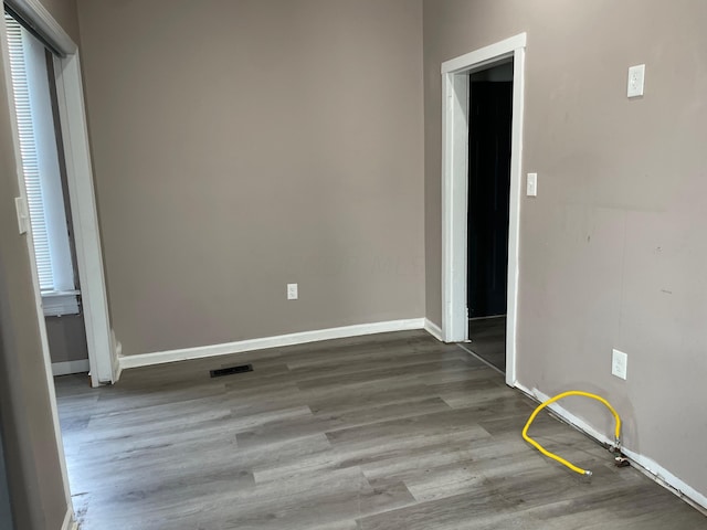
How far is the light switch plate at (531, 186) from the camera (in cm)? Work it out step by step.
Opposite edges: (532, 172), (531, 197)
Physical size ≈ 13.0 cm
Size in pixels = sqrt((532 - 531)^2 + (197 - 172)^2) = 25 px
Focal length ≈ 520 px
Distance = focal length * physical size / size in pixels = 520 * 13.0 / 25 = 270.4 cm
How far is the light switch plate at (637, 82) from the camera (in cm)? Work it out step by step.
Opposite edges: (636, 65), (635, 97)
Physical size ≈ 13.0 cm
Size in pixels = sqrt((636 - 635)^2 + (97 - 65)^2) = 32 px
Distance = focal length * physical size / size in pixels = 520 * 13.0 / 32 = 211.2 cm
